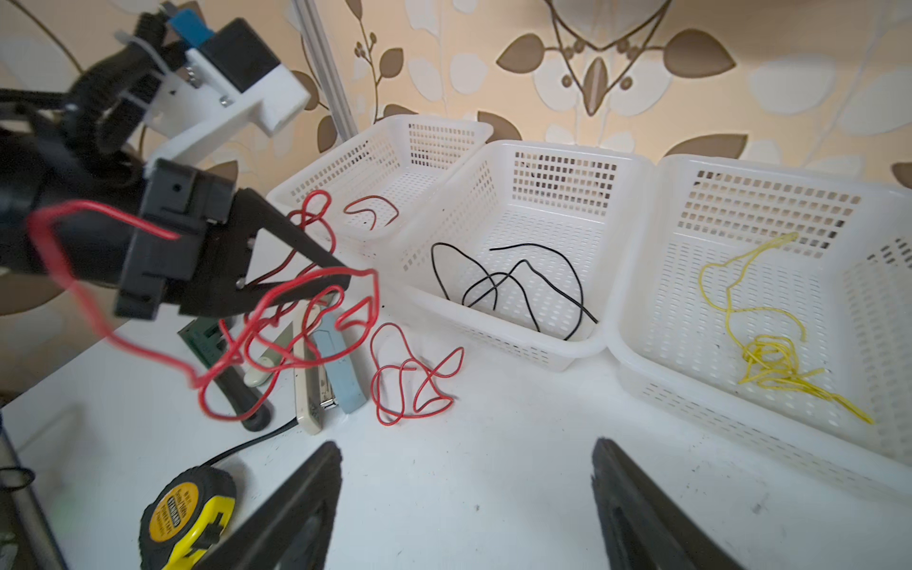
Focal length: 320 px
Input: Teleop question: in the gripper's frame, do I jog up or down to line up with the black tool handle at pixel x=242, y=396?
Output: It's down.
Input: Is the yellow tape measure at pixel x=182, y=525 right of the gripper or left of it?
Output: I'm going with left.
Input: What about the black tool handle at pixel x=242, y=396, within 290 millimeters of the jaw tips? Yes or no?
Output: no
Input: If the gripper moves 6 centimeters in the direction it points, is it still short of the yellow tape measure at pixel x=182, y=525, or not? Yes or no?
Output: yes
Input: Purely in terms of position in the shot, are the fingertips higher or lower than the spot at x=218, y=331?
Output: The fingertips are lower in the shot.
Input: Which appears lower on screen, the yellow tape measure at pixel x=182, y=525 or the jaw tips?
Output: In the picture, the yellow tape measure at pixel x=182, y=525 appears lower than the jaw tips.
